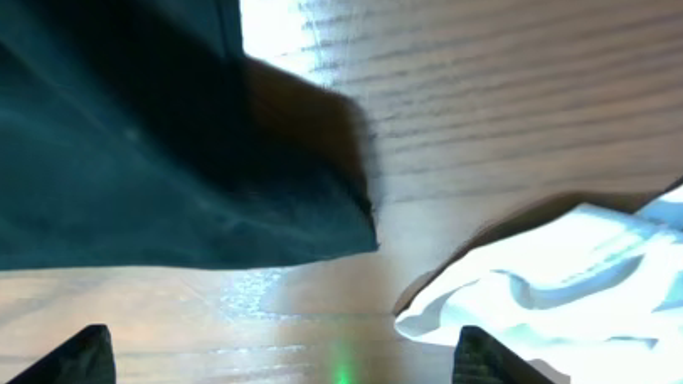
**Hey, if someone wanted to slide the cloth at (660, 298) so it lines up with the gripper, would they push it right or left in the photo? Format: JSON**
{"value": "left"}

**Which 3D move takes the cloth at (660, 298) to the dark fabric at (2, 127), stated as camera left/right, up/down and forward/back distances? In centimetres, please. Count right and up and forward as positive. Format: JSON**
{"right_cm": -19.5, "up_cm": 5.3, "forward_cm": -2.6}

